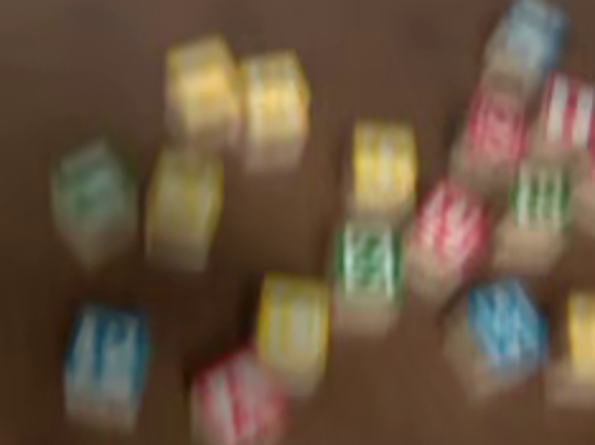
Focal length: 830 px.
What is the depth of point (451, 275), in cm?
39.1
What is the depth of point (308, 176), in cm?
42.9
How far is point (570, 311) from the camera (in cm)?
38.0
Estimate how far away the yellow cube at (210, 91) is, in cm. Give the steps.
Physical size ≈ 3.5 cm
Edge pixels: (169, 91), (240, 91)
Size in the image = 240 − 169 = 71 px
Depth = focal length × physical size ÷ size in the image = 830 × 3.5 ÷ 71 = 40.9 cm
